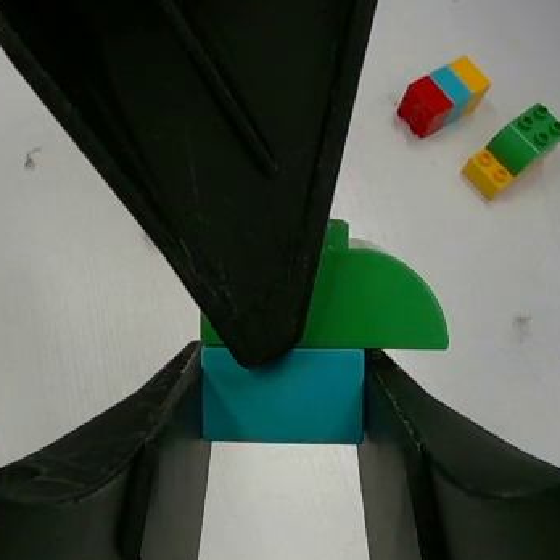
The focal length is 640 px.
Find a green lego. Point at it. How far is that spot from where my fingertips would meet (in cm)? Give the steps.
Where the fingertips would meet: at (282, 356), depth ≈ 14.9 cm
Green lego: at (536, 132), depth ≈ 44.9 cm
Forward = object depth - fingertip depth = 44.9 - 14.9 = 30.0 cm
Right of the fingertips ≈ 18.0 cm
Down from the fingertips ≈ -11.7 cm
Total distance = sqrt(forward^2 + right^2 + down^2) = sqrt(30.0^2 + 18.0^2 + (-11.7)^2) = 36.9 cm
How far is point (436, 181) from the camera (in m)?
0.470
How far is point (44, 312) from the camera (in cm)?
39.7
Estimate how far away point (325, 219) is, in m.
0.111
